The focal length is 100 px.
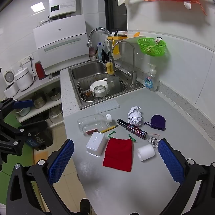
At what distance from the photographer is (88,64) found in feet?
3.469

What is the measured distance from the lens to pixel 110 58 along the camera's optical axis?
0.708 metres

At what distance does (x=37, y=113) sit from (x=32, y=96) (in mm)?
291

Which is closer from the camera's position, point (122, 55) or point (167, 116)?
point (167, 116)

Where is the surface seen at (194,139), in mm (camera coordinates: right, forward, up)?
(348, 282, -128)

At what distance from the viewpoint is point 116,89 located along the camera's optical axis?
0.604 meters

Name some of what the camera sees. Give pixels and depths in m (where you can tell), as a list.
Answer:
- white foam tray [96,144]: 0.305 m
- dark bin [40,140]: 1.109 m
- red pouch [118,153]: 0.291 m
- white foam cylinder [146,152]: 0.259 m
- clear plastic bottle [93,123]
- foil wrapper [154,140]: 0.309 m

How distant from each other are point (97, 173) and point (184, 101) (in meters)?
0.480

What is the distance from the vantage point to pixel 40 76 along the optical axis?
1.063m

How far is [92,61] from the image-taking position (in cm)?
108.3

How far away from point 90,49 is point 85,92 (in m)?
0.618

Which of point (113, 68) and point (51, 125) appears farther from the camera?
point (51, 125)

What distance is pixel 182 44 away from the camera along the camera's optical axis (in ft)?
0.943

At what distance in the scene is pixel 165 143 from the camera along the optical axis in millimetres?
87

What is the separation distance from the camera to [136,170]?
10.05 inches

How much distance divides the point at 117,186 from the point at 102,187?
0.045 meters

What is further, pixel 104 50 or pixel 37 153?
pixel 37 153

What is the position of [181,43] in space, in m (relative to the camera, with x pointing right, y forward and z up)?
(0.311, 0.288, 0.291)
